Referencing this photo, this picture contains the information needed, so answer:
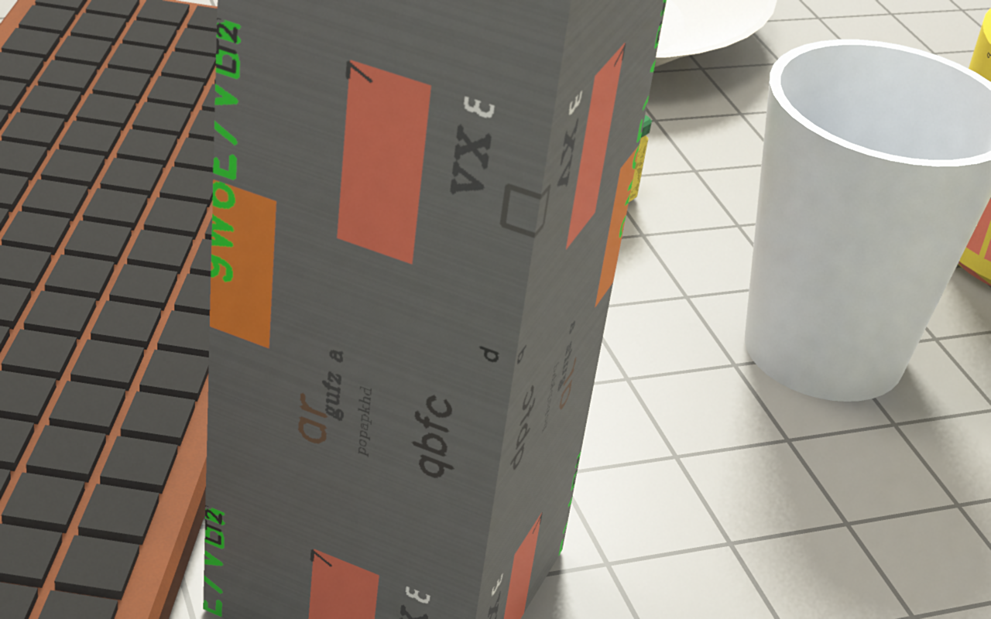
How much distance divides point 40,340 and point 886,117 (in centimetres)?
26.1

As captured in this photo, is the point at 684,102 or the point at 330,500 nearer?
the point at 330,500

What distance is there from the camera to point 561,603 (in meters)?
0.445

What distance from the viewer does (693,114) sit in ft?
2.182

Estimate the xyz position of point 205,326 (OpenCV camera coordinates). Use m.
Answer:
(-0.083, 0.005, 0.494)

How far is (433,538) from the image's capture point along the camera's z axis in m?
0.383

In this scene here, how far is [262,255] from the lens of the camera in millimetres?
361

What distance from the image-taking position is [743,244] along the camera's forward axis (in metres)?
0.594

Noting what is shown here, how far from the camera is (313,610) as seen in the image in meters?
0.412

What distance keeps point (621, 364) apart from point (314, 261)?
0.632 ft

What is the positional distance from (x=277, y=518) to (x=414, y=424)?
0.172 feet

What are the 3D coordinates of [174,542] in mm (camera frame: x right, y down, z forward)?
(-79, 57, 427)

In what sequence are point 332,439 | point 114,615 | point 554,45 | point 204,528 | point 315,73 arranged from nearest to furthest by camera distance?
point 554,45, point 315,73, point 332,439, point 114,615, point 204,528

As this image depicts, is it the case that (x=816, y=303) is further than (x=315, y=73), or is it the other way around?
(x=816, y=303)

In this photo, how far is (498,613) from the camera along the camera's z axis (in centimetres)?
41.2

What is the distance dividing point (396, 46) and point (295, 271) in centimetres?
6.1

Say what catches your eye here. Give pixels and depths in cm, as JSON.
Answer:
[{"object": "cup", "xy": [862, 210], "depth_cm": 48.0}]

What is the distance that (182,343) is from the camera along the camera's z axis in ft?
1.597
